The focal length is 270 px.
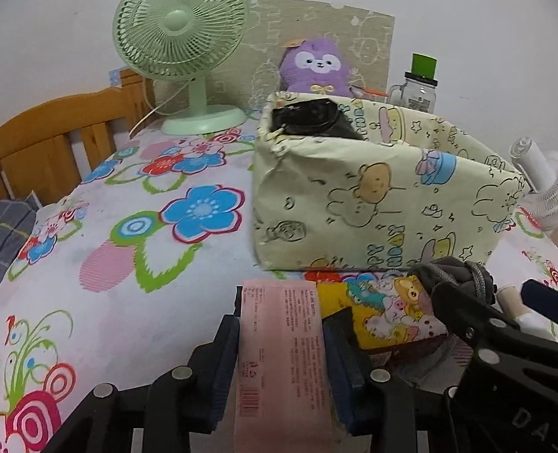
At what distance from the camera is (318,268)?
0.18 metres

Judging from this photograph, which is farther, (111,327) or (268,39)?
(268,39)

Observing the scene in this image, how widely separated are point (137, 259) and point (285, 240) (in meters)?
0.12

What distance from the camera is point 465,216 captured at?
153 millimetres

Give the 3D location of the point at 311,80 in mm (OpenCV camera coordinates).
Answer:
(61, -279, 457)

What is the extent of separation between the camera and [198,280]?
182mm

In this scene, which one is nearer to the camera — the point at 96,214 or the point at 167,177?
the point at 96,214

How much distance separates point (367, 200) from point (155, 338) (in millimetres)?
151

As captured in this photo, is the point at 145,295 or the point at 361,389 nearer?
the point at 361,389

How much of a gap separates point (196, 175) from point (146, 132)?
0.897 feet

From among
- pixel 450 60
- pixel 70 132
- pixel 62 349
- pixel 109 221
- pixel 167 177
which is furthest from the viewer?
pixel 70 132

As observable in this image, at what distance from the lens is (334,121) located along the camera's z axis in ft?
0.44

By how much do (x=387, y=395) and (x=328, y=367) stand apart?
3.8 centimetres

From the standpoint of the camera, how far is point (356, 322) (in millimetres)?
132

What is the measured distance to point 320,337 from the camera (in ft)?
0.37

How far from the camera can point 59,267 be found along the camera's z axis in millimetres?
183

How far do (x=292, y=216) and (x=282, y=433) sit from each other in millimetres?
113

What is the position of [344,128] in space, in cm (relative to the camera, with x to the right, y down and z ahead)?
(3.5, -5.3, 13.5)

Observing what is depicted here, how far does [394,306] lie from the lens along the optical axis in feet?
0.45

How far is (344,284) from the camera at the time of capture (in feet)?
0.49

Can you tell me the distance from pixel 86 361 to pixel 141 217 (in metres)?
0.15

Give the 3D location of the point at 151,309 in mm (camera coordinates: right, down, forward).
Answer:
(-86, 54, 160)

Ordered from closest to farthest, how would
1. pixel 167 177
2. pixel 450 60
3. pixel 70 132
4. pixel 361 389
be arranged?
pixel 361 389, pixel 167 177, pixel 450 60, pixel 70 132
